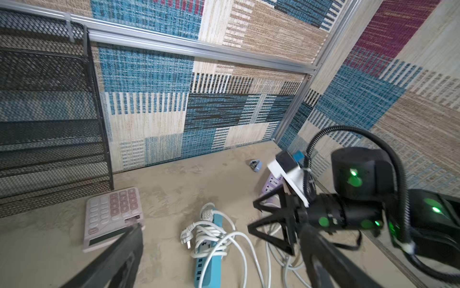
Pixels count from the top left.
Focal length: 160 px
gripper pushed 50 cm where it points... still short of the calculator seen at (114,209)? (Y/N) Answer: N
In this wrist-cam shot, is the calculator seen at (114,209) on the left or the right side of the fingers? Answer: left
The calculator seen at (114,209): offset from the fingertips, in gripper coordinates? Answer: 27.7 cm left, 24.7 cm down, 23.0 cm forward
